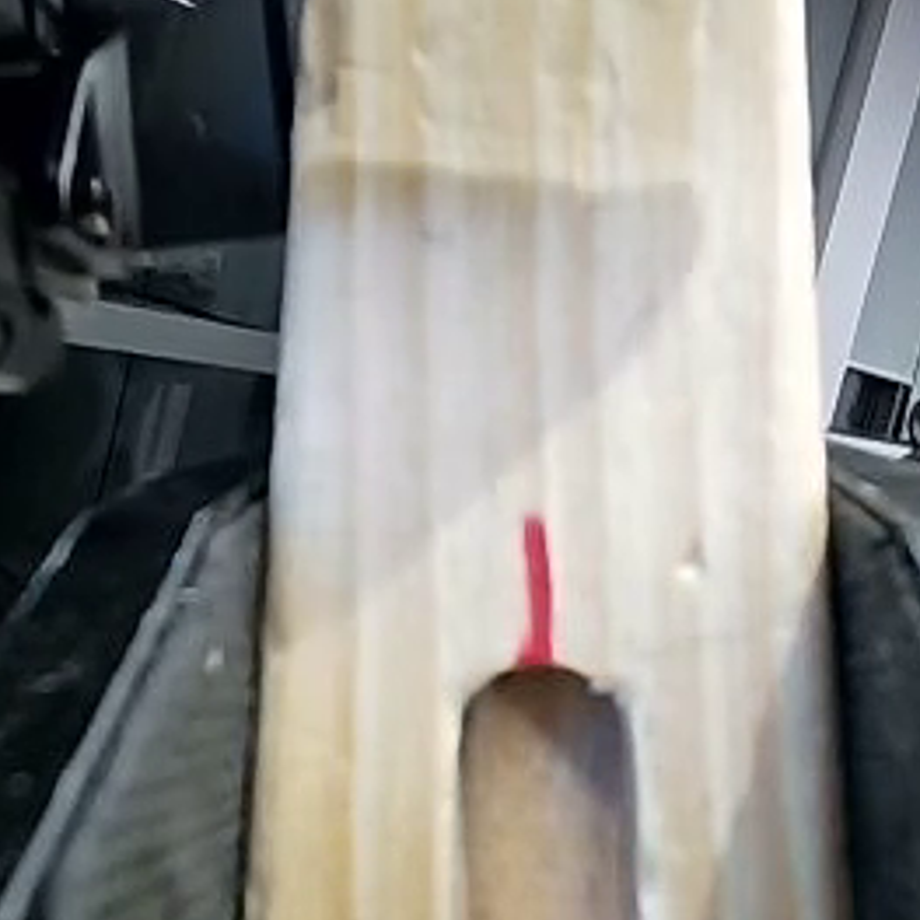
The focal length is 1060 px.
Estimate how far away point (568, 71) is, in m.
0.088
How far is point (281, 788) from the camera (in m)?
0.076
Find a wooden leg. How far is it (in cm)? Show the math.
Pixel: (547, 897)
Endpoints: (278, 461), (820, 461)
Apparent span = 820 - 278 = 542 px
Actual span: about 4.1 cm
Depth = focal length * actual span / apparent span = 1060 * 4.1 / 542 = 8.0 cm
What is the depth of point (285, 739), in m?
0.076
